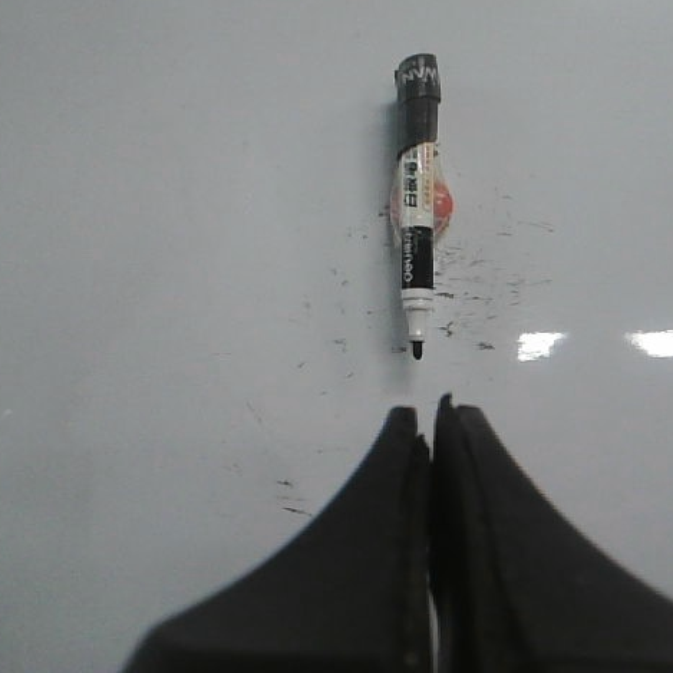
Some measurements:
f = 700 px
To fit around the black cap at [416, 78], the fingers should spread 1.8 cm.
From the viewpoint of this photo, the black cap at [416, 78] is 31.7 cm away.
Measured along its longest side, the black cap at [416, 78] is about 4.0 cm.
